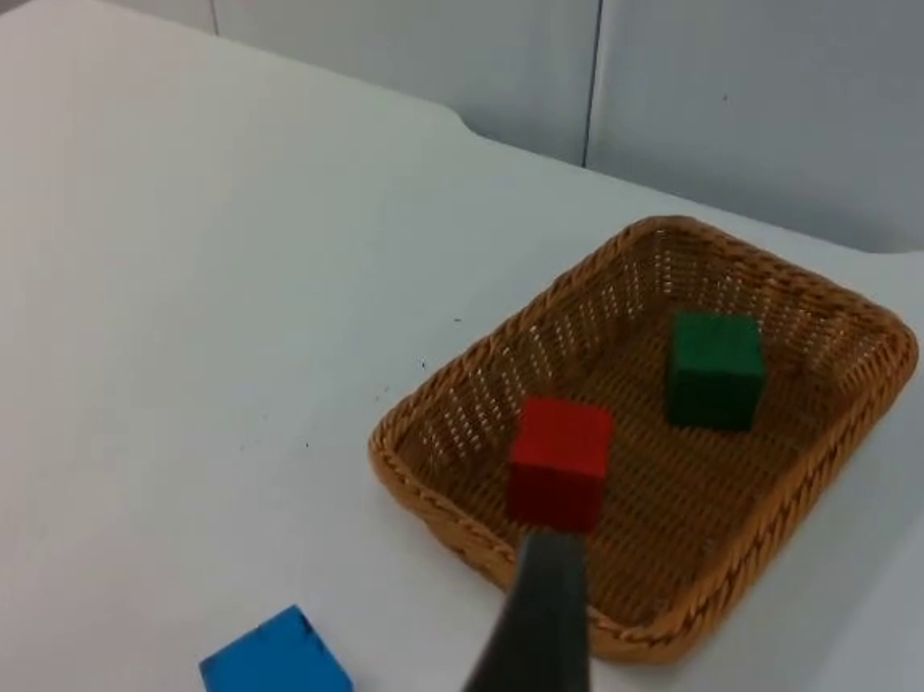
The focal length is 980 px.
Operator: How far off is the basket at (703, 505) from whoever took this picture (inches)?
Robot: 21.6
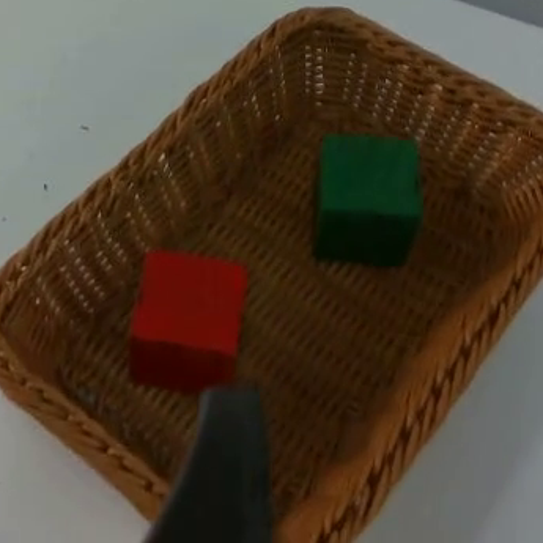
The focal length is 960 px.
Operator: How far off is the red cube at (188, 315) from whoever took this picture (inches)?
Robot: 17.3
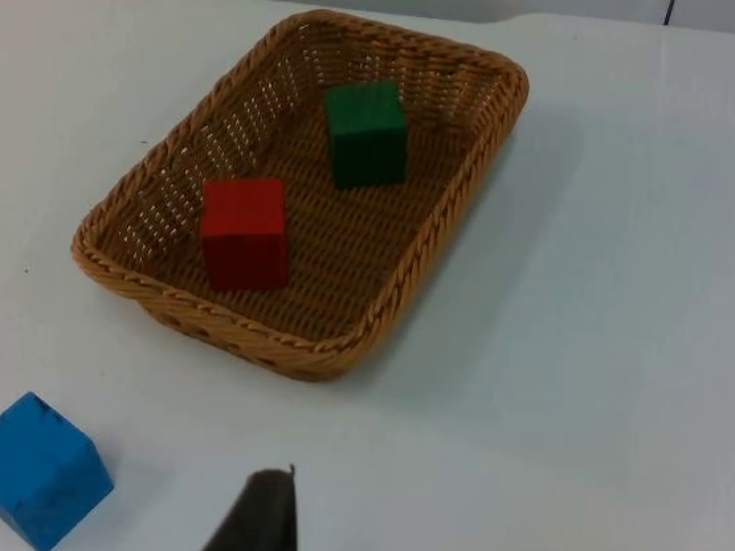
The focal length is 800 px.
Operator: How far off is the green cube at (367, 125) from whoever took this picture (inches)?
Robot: 20.7
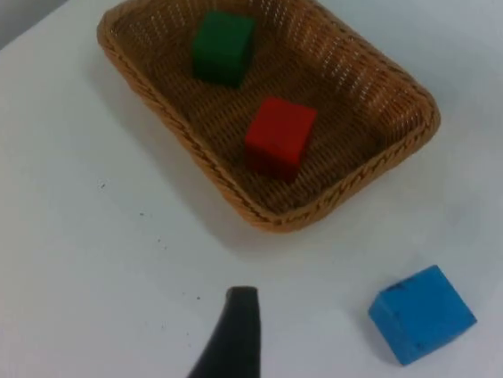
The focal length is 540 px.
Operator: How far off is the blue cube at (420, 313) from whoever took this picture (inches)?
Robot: 15.5
